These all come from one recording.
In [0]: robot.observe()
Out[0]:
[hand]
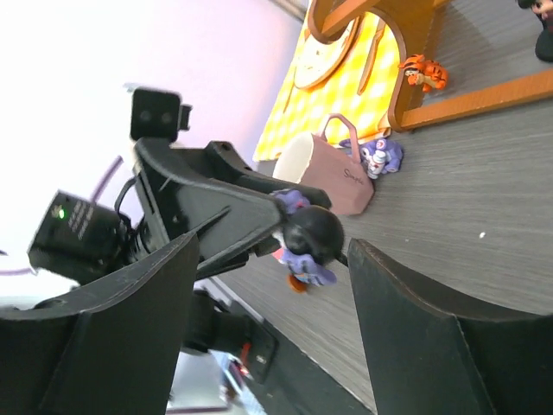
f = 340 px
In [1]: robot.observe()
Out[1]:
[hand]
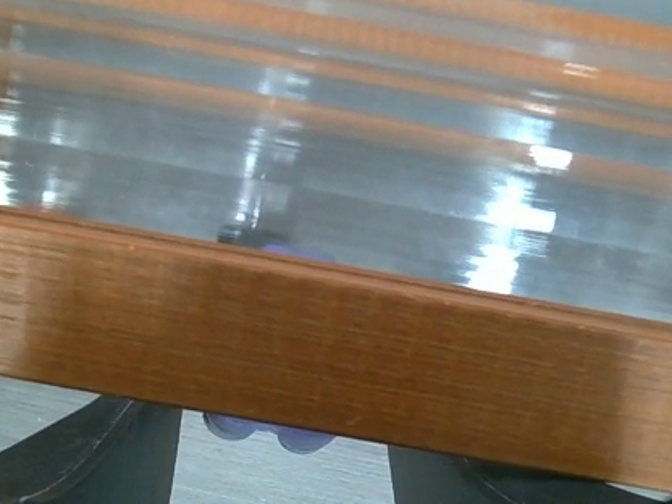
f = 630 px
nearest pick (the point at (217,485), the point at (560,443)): The point at (560,443).
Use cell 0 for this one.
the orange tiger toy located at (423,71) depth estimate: 13.7 in.
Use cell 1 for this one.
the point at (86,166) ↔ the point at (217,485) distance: 9.6 in.
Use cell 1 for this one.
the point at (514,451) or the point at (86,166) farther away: The point at (86,166).
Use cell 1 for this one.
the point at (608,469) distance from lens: 3.3 in.
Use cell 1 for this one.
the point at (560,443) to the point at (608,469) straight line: 0.3 in.
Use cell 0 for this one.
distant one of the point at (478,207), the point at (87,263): The point at (478,207).
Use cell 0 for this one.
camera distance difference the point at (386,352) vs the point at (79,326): 1.4 in.
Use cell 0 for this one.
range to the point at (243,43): 33.3 in.
